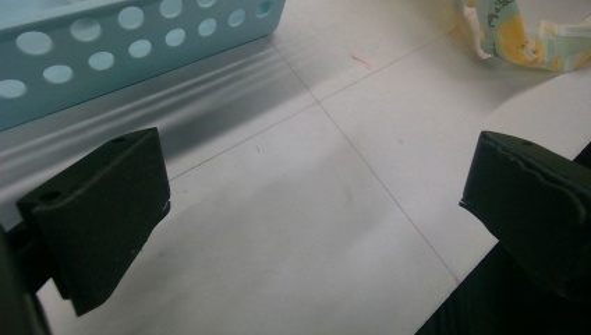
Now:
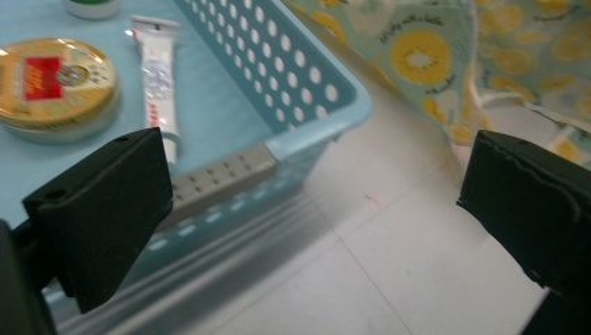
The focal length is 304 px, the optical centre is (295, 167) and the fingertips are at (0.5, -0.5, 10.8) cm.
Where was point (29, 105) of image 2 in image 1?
out of view
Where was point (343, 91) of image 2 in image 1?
out of view
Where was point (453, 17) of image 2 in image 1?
out of view
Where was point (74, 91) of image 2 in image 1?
out of view
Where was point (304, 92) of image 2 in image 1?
out of view
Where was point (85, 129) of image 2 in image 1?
out of view
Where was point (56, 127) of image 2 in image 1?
out of view
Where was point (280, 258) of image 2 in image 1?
[239, 117]
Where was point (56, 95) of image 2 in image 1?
out of view
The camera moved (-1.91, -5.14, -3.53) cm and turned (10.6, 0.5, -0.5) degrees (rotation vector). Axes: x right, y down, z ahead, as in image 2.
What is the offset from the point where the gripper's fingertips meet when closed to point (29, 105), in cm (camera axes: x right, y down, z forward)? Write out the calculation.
Match in image 1: out of view, so can't triangulate
Estimated depth ≈ 16.7 cm
Right of the camera ≈ -14.8 cm
Down from the camera ≈ -3.5 cm
From the fingertips = (right, down, depth) − fingertips = (-14.8, -3.5, 16.7) − (0.5, -0.5, 10.8) = (-15.3, -3.0, 5.9) cm
Between the fingers? no
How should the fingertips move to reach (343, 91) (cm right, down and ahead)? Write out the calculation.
Match in image 1: out of view, so can't triangulate
Estimated depth ≈ 15.6 cm
Right of the camera = (x − centre x) × depth ÷ focal length = (343 − 295) × 15.6 ÷ 304 = 2.5 cm
Down from the camera = (y − centre y) × depth ÷ focal length = (91 − 167) × 15.6 ÷ 304 = -3.9 cm
From the fingertips = (right, down, depth) − fingertips = (2.5, -3.9, 15.6) − (0.5, -0.5, 10.8) = (2.0, -3.4, 4.8) cm
Between the fingers? no
